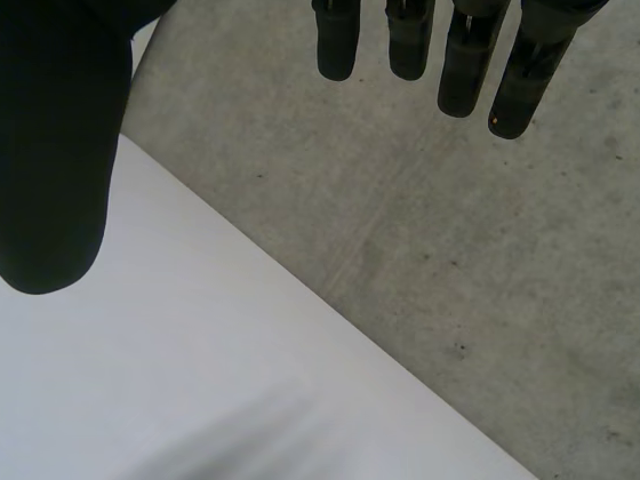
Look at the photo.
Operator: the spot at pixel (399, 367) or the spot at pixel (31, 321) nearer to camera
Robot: spot at pixel (31, 321)
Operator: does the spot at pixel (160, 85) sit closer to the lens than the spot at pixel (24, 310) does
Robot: no
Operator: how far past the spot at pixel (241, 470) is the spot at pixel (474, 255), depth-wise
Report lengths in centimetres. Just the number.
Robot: 29.6
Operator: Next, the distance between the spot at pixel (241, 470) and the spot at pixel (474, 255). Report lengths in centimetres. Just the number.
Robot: 42.7
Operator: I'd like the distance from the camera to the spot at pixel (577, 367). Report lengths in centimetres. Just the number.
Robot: 56.9
